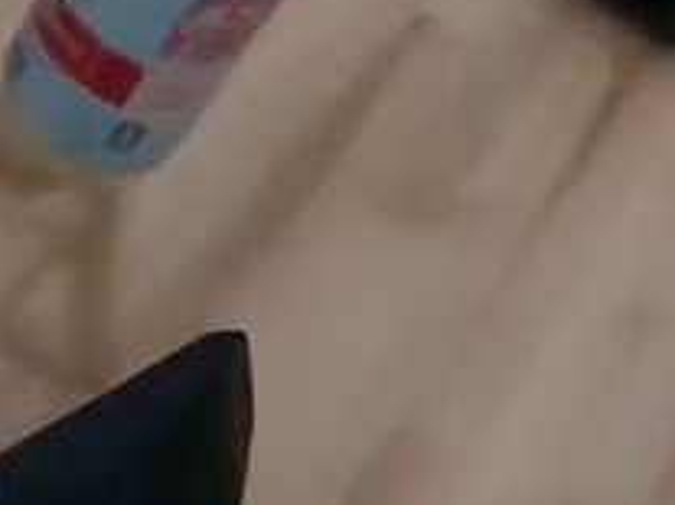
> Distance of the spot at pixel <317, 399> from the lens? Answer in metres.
0.55 m.
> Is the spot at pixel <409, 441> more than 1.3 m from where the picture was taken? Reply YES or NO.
NO.
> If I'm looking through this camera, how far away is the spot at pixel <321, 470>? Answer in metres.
0.53 m.
